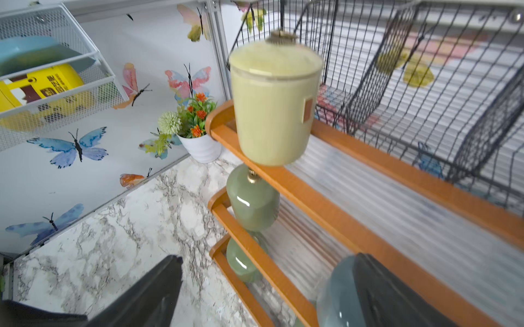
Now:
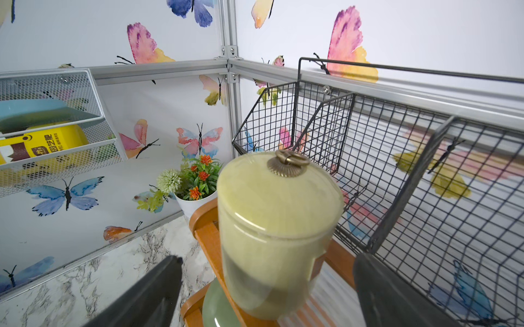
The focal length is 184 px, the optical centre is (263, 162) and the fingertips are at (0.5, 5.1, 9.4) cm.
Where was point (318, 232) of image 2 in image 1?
[306, 74]
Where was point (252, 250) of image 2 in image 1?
[263, 97]
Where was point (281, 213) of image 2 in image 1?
[280, 63]
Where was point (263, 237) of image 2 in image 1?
[269, 81]
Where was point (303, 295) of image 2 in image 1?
[300, 142]
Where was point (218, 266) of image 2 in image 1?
[235, 146]
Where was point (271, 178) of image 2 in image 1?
[269, 46]
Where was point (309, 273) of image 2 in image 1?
[302, 113]
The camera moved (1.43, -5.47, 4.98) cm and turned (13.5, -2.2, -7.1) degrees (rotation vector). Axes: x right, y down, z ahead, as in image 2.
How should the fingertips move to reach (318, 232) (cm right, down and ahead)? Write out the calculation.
In image 1: (306, 74)
Lens distortion: small, but non-square pixels can throw off triangulation
Estimated depth ≈ 8.9 cm
Right of the camera ≈ 2.7 cm
Down from the camera ≈ 3.2 cm
From the fingertips = (right, down, depth) - fingertips = (2.7, 3.2, 8.9) - (0.5, 5.1, 9.4) = (2.2, -1.9, -0.5) cm
Would closing now pinch that exact spot? no
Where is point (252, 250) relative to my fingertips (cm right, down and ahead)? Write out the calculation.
In image 1: (263, 97)
Lens distortion: small, but non-square pixels can throw off triangulation
Estimated depth ≈ 9.5 cm
Right of the camera ≈ -0.5 cm
Down from the camera ≈ 4.3 cm
From the fingertips = (right, down, depth) - fingertips = (-0.5, 4.3, 9.5) - (0.5, 5.1, 9.4) = (-1.0, -0.8, 0.1) cm
Would closing now pinch that exact spot? yes
